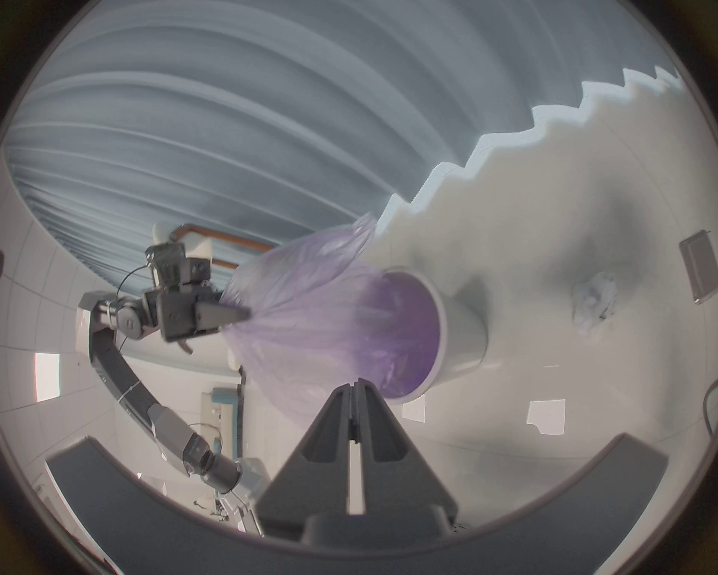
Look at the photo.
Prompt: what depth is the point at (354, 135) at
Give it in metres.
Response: around 0.439 m

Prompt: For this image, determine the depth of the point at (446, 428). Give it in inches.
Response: around 15.0 in

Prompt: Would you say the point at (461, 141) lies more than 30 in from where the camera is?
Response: no

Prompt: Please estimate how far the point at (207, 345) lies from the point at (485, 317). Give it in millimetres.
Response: around 4267 mm

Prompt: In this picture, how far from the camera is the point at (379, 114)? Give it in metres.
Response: around 0.411 m

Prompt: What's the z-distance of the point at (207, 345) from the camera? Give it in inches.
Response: around 120.4 in

